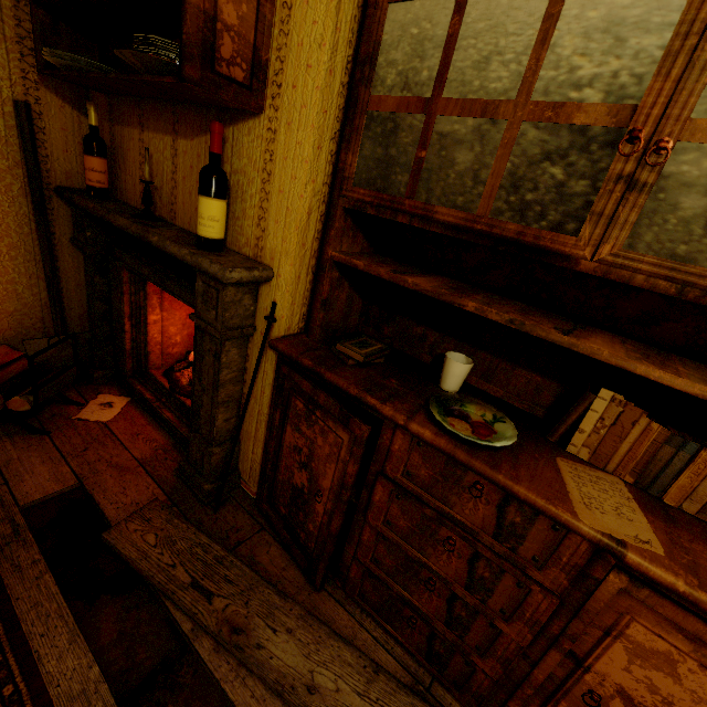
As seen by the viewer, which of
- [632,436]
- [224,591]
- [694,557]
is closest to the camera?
[694,557]

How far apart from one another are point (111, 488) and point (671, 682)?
2.19m

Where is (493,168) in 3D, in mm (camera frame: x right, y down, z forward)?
(381, -505, 964)

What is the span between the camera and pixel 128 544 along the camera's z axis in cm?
150

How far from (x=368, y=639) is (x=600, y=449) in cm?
115

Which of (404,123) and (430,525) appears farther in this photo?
(430,525)

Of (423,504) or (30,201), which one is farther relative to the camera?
(30,201)

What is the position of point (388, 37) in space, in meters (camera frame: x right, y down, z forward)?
(0.11, -0.98, 1.10)

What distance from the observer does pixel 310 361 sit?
138 cm

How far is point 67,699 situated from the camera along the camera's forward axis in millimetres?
1085

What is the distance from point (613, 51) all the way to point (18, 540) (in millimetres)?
2511

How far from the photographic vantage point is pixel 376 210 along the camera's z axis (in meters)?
1.25

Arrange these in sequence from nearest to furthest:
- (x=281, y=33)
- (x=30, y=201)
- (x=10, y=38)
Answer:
(x=281, y=33) → (x=10, y=38) → (x=30, y=201)

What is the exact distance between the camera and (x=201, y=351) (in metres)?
1.81

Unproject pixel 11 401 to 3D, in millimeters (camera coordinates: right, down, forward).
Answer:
(-1862, 262, 1925)

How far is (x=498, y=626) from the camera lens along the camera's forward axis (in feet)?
3.65

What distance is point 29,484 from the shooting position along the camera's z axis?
1688mm

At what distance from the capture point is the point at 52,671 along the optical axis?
1134mm

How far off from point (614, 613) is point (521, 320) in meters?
0.80

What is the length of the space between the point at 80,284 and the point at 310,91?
220 centimetres

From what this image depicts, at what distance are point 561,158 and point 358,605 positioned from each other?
177cm

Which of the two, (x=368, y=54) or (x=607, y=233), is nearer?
(x=607, y=233)

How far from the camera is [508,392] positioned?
4.74 ft
